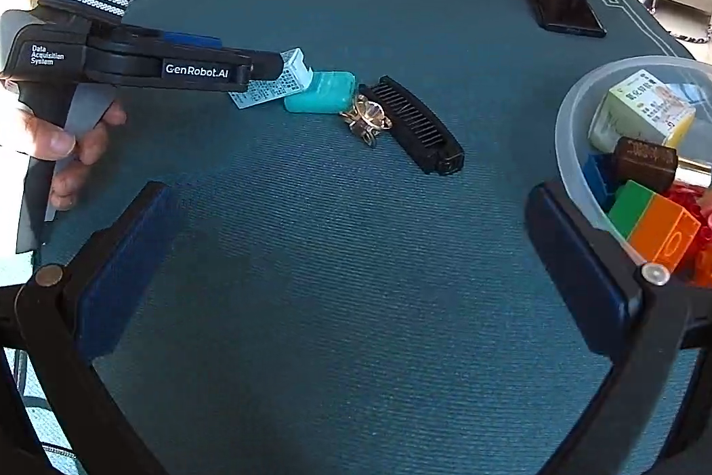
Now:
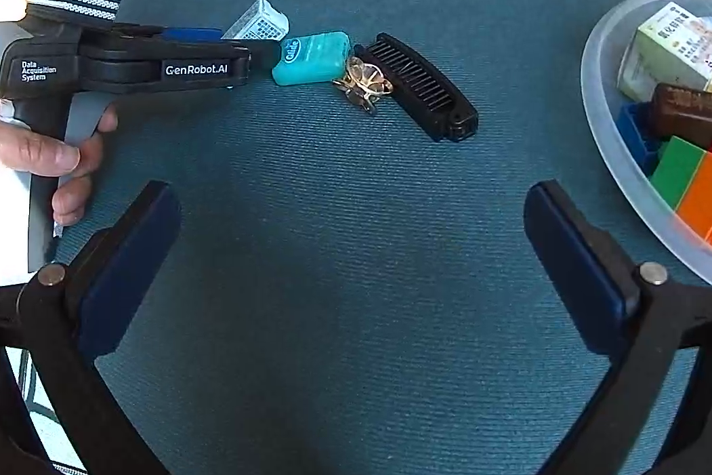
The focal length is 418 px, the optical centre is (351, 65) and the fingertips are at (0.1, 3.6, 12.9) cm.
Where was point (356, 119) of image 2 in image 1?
[356, 149]
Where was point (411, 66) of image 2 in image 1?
[409, 107]
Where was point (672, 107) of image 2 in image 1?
[631, 157]
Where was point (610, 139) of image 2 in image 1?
[576, 181]
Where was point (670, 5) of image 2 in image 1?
[641, 71]
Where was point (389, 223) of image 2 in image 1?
[380, 240]
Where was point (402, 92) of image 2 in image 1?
[400, 129]
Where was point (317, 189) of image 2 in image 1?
[316, 204]
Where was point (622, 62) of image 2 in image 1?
[594, 118]
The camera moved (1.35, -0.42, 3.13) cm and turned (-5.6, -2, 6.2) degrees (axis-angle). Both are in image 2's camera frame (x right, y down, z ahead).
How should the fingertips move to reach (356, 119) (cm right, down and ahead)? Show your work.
Match in image 1: (356, 149)
Lens distortion: small
With the camera's turn undone = (356, 149) rotated by (5.6, 2, -6.2) degrees = (377, 106)
Disparity in x = 377 - 356 = 21 px
Pixels from centre = 377 - 351 = 26 px
Depth = (focal length * move right - pixels from centre * move ahead) / disparity = (418 * 1.35 - 26 * 3.13) / 21 = (564.3 - 81.38) / 21 = 482.92 / 21 = 23.0 cm
Right of the camera = (x - centre x) * depth / focal length = (356 - 351) * 23.0 / 418 = 0.3 cm
Down from the camera = (y - centre y) * depth / focal length = (119 - 65) * 23.0 / 418 = 3.0 cm
Offset = (right, down, depth) - fingertips = (0.3, 3.0, 23.0) - (0.1, 3.6, 12.9) = (0.2, -0.6, 10.1) cm
Between the fingers? no
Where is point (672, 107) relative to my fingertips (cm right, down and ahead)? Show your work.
Match in image 1: (631, 157)
Lens distortion: too large to triangulate
Depth by eye ≈ 13.6 cm
Right of the camera ≈ 13.4 cm
Down from the camera ≈ 1.7 cm
Offset = (right, down, depth) - fingertips = (13.4, 1.7, 13.6) - (0.1, 3.6, 12.9) = (13.3, -1.9, 0.7) cm
Between the fingers? no
